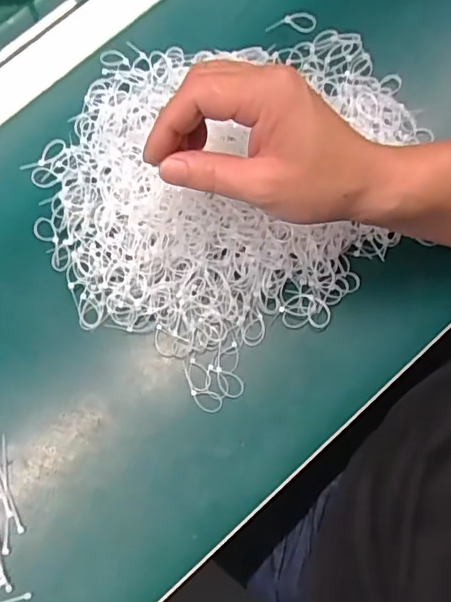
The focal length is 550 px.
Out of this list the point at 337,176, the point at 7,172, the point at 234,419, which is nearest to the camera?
the point at 337,176

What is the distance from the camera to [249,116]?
0.300 meters

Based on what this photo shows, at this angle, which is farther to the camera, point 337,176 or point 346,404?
point 346,404

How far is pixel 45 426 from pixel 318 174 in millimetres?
240

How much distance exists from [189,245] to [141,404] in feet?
0.378

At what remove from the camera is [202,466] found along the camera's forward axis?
363mm

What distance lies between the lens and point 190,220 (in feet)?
1.261

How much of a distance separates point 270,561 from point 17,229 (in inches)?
14.50

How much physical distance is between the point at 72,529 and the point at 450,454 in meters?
0.244

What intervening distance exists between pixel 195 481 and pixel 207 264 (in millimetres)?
149

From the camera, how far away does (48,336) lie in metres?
0.390

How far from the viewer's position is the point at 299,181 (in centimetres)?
30.4

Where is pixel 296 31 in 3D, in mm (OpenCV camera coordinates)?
(54, -207, 458)

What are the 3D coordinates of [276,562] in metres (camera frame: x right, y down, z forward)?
(0.048, 0.245, 0.492)

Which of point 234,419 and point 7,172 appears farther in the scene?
point 7,172

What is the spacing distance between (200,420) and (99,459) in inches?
2.88

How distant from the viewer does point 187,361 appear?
1.248 ft

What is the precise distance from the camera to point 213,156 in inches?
12.47

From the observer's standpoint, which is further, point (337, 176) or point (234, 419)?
point (234, 419)

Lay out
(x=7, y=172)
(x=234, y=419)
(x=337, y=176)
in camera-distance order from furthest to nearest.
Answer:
(x=7, y=172), (x=234, y=419), (x=337, y=176)

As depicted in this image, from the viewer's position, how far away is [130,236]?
0.388m

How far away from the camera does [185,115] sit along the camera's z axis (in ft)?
0.980

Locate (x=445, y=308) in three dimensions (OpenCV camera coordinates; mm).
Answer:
(158, 8, 407)
